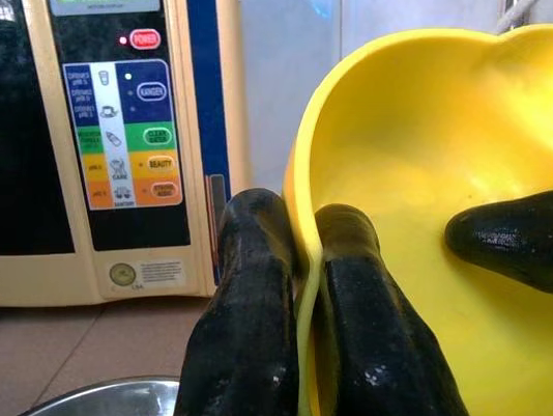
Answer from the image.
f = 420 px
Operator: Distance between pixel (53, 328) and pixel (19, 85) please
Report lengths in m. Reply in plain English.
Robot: Straight-line distance, pixel (53, 328) to pixel (19, 85): 0.18 metres.
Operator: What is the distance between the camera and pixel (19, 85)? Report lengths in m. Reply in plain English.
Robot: The photo places pixel (19, 85) at a depth of 0.27 metres.
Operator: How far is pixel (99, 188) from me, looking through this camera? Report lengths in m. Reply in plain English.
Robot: Seen from the camera, pixel (99, 188) lies at a depth of 0.29 metres.
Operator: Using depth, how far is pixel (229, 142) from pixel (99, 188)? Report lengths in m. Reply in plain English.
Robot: Pixel (229, 142) and pixel (99, 188) sit about 0.10 metres from each other.
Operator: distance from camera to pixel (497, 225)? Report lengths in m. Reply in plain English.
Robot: Pixel (497, 225) has a depth from the camera of 0.13 metres.
